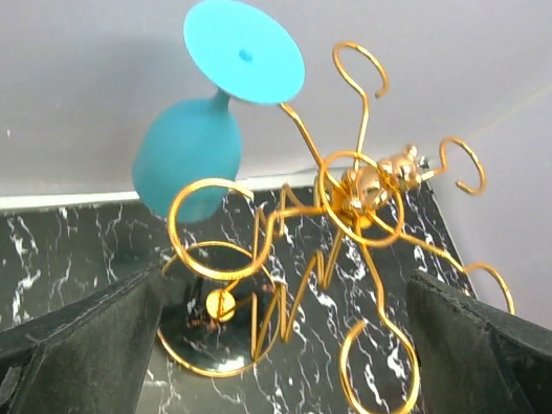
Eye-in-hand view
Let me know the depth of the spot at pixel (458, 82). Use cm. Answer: 56.9 cm.
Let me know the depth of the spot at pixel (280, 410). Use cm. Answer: 46.8 cm.
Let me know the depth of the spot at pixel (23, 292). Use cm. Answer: 40.6 cm.
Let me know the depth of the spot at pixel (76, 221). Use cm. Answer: 45.9 cm.
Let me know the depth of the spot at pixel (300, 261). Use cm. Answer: 57.1 cm.
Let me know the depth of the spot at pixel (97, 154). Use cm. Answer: 44.3 cm.
